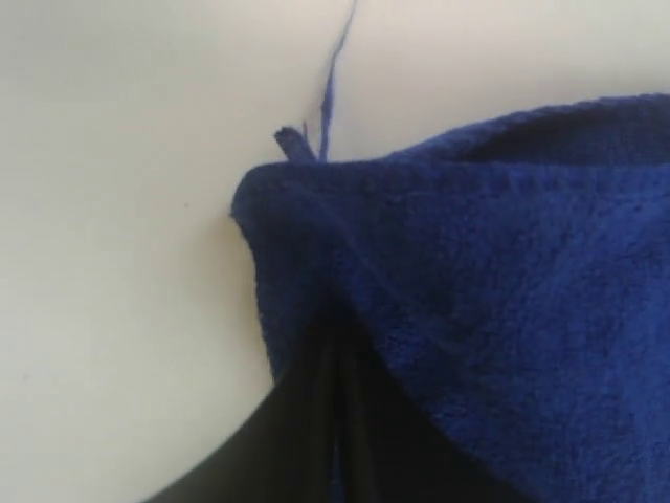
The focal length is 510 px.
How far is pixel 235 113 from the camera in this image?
13.4 cm

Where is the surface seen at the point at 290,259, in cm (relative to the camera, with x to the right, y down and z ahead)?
(-1.0, 0.7, 12.3)

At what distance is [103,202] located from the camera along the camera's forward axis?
5.48 inches

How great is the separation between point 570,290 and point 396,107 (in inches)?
2.41

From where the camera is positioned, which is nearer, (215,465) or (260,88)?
(215,465)

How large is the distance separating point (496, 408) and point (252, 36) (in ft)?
0.362

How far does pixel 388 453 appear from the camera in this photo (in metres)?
0.070

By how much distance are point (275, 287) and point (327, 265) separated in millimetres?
15

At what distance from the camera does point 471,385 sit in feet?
0.413

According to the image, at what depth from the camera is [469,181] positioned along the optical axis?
11.9 centimetres

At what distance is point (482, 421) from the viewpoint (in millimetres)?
127

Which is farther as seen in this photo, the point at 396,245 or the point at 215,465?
the point at 396,245

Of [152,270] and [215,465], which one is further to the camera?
[152,270]

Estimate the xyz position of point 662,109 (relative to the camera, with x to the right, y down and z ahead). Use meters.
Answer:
(0.079, -0.029, 0.125)

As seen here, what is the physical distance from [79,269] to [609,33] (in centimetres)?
14.7

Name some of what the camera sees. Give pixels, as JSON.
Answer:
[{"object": "loose thread", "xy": [330, 85]}]

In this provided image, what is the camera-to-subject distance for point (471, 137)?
0.126 m

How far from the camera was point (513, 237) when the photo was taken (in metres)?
0.120
